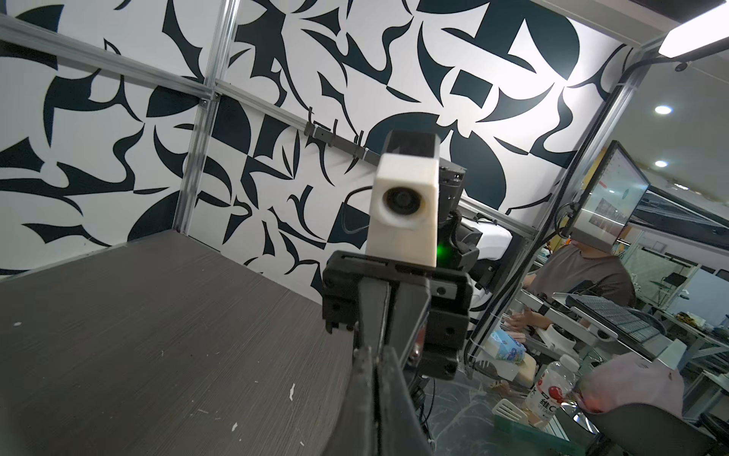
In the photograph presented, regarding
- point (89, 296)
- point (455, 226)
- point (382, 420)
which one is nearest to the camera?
point (382, 420)

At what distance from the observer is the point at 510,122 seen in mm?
684

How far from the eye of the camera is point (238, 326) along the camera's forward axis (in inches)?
23.24

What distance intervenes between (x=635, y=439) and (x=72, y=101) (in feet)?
6.412

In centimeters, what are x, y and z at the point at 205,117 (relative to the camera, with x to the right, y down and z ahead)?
(-51.0, -28.3, 76.6)

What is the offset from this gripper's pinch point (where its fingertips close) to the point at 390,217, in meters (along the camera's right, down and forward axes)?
(0.011, -0.051, 0.056)

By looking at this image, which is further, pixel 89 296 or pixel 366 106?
pixel 366 106

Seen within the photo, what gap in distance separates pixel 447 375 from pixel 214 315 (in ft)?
1.967

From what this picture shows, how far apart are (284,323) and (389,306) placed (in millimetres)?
592

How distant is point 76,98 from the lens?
49.4 cm

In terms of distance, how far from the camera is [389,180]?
0.435ft

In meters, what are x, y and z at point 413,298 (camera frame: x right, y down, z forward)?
(0.024, 0.046, 0.155)

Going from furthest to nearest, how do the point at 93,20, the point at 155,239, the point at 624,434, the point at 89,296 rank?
the point at 624,434 → the point at 155,239 → the point at 89,296 → the point at 93,20

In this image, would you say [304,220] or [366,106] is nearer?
[366,106]

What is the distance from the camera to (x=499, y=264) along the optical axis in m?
0.437

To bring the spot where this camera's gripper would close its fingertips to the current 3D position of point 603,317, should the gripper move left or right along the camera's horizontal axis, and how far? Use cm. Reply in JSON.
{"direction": "right", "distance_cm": 45.3}

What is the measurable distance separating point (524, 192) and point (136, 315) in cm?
95.5

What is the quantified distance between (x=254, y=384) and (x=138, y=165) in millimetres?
595

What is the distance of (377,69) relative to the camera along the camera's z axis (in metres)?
0.700

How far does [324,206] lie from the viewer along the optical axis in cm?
79.5

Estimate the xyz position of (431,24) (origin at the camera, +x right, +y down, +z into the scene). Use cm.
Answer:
(15.0, -47.1, 66.3)

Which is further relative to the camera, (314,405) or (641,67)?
(641,67)

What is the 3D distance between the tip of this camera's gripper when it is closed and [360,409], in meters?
0.031

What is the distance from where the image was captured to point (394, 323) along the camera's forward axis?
0.141 metres

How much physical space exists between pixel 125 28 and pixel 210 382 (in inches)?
26.53

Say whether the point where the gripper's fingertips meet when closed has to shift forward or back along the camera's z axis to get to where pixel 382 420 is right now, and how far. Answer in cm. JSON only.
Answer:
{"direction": "back", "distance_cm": 3.2}

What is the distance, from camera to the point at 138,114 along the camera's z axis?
0.608m
